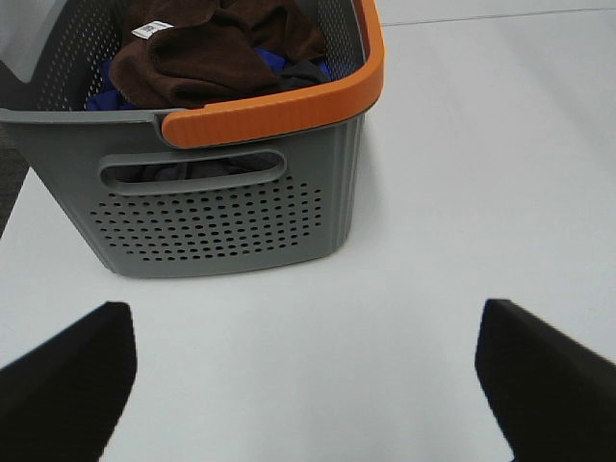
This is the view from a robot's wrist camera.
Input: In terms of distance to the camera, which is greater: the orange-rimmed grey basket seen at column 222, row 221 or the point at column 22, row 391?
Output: orange-rimmed grey basket seen at column 222, row 221
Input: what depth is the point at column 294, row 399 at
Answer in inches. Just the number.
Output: 13.9
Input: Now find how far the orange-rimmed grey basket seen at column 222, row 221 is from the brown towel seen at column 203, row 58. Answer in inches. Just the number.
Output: 6.1
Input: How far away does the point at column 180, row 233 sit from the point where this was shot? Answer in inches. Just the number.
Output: 14.5
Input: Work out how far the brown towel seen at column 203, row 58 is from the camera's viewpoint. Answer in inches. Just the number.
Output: 16.5
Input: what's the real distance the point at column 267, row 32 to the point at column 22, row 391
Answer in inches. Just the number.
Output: 20.8
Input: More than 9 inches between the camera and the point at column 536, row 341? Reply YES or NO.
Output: NO
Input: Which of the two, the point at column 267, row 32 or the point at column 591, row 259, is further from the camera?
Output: point at column 267, row 32
